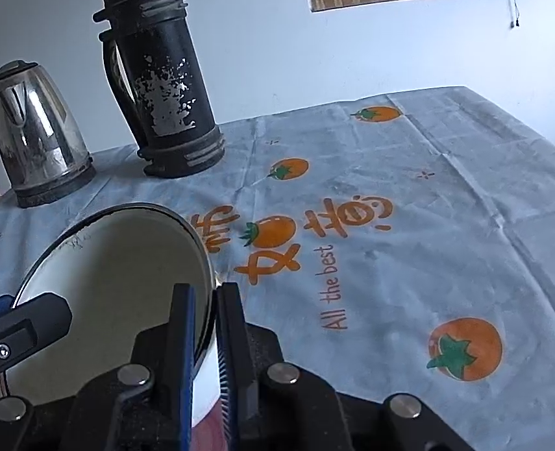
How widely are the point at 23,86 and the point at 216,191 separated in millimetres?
368

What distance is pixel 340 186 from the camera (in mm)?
454

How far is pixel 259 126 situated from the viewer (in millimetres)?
702

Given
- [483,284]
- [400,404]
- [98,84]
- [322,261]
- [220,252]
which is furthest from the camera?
[98,84]

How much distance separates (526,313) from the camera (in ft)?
0.799

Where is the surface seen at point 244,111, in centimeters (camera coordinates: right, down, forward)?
(-14.9, -53.7, 183.8)

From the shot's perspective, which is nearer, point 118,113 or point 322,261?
point 322,261

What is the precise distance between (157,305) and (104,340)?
0.029 meters

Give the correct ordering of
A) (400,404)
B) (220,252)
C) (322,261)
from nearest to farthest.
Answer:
(400,404) → (322,261) → (220,252)

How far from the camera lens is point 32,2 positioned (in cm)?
151.7

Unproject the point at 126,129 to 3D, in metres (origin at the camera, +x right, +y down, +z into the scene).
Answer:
(-0.768, -0.492, 1.901)

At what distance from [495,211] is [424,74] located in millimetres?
1585

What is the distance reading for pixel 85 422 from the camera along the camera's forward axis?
0.061 meters

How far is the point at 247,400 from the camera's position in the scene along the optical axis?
77 mm

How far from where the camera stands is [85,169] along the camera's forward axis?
2.071 feet

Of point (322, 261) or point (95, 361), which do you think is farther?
point (322, 261)

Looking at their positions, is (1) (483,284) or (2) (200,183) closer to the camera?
(1) (483,284)

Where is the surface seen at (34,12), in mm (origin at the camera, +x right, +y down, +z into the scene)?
(-1203, -1097, 1547)

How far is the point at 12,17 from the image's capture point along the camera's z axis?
1.555m

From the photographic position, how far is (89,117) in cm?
187.5

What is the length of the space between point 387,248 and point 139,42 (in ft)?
1.328

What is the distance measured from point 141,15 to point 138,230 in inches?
16.30

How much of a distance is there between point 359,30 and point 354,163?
1403 millimetres
